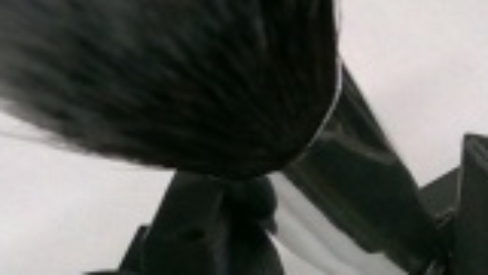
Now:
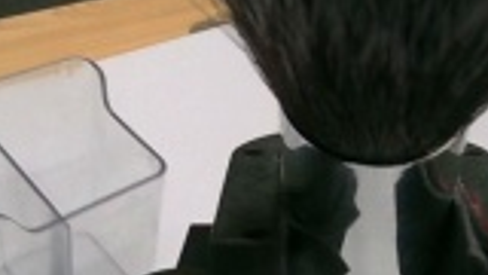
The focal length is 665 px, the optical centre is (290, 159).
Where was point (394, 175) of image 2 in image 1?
moved
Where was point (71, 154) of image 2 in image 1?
out of view
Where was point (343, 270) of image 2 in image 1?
on the gripper
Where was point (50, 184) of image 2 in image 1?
out of view
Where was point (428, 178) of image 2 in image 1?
on the gripper
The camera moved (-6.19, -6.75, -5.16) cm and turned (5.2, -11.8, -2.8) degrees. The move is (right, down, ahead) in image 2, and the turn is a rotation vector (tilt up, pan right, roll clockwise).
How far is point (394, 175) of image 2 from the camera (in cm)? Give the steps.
Match in image 1: it moved, so can't triangulate
Estimated depth ≈ 7.7 cm
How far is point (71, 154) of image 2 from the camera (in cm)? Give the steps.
Match in image 1: out of view, so can't triangulate
Estimated depth ≈ 28.6 cm
